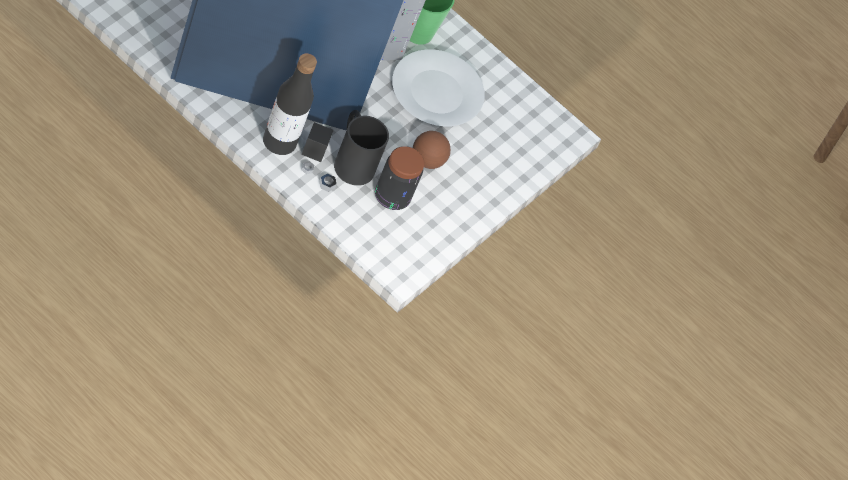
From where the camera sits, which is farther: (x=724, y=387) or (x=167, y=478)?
(x=724, y=387)

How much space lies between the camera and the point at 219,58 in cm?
462.6

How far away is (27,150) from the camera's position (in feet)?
17.60

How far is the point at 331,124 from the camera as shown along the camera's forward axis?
4.72m

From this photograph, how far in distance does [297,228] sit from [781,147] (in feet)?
3.70

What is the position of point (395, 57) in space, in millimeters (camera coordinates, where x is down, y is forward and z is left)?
(-326, 4836, 51)

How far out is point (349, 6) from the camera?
446.4 cm

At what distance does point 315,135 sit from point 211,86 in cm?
20.7

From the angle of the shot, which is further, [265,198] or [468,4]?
[468,4]

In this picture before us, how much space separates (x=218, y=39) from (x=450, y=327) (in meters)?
1.03

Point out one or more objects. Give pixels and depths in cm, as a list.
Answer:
- jar (399, 178): 458.3 cm
- block (317, 142): 463.6 cm

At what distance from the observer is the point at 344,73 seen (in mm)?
4604

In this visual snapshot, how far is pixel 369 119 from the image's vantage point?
15.180 ft

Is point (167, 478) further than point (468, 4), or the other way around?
point (468, 4)

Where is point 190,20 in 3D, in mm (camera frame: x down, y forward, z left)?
(-369, 4563, 393)

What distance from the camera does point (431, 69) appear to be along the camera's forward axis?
15.899 ft

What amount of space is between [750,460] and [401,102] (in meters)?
1.14

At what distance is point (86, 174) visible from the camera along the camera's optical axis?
5368 mm
